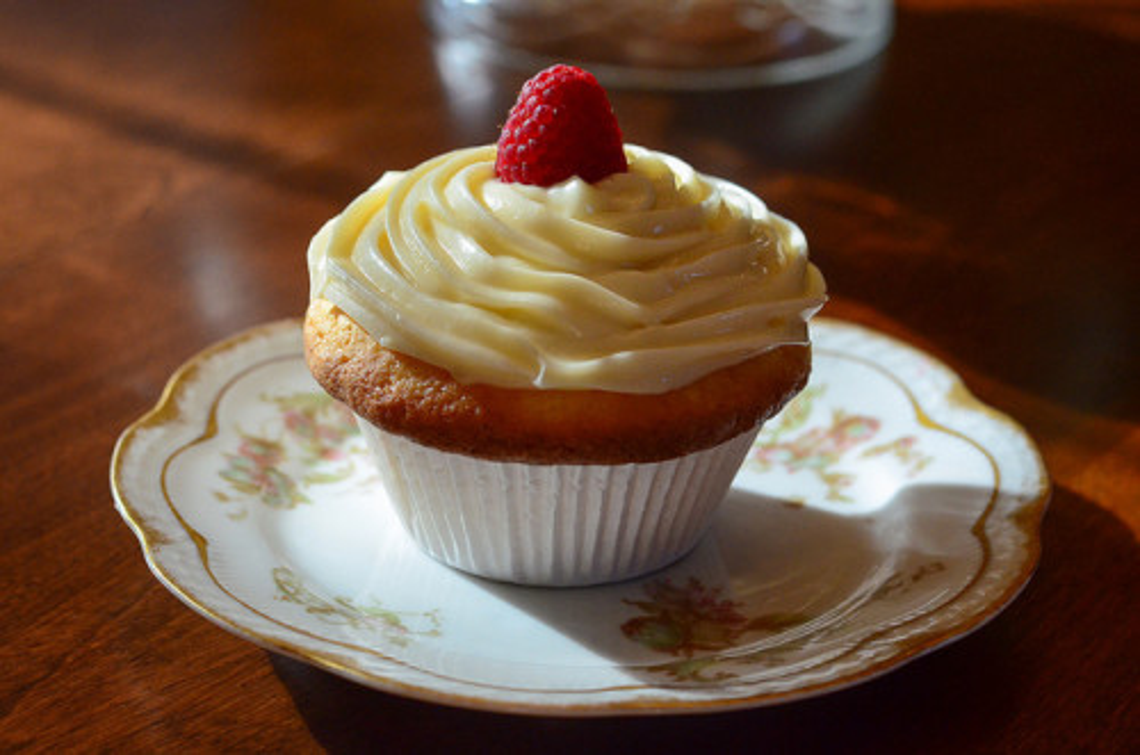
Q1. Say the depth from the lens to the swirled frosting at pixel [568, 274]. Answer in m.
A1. Approx. 0.311 metres.

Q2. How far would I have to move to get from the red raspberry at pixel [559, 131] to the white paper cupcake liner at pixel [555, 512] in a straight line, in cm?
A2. Approx. 5.9 centimetres.

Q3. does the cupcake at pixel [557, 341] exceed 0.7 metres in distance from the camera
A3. No.

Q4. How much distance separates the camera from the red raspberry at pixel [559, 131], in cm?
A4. Approx. 32.2 centimetres.

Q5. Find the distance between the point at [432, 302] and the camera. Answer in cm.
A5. Approx. 30.9 centimetres.

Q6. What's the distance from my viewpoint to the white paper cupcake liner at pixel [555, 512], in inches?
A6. Approx. 12.7 inches.

